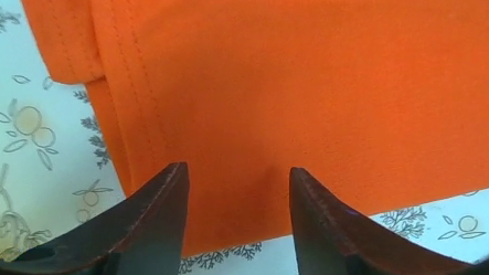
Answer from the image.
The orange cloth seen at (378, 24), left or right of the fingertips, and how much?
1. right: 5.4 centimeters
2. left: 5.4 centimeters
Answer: 1
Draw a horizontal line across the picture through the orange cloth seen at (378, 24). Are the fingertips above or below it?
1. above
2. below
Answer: 2
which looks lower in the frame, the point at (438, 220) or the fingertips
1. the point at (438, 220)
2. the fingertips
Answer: 1
